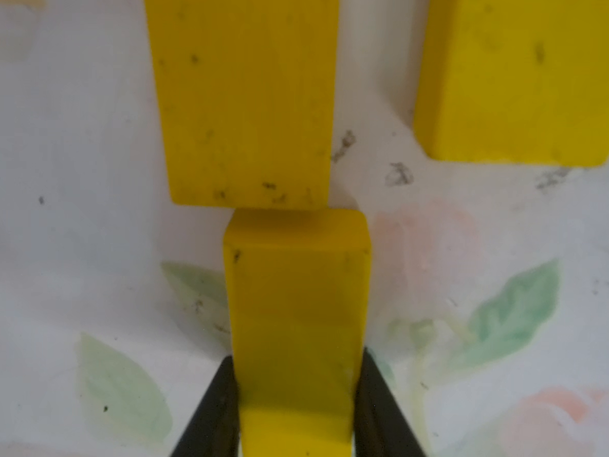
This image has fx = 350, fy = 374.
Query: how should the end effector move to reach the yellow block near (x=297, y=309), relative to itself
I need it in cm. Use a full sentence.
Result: The move is 0.1 cm left, 3.2 cm up and 0.9 cm back.
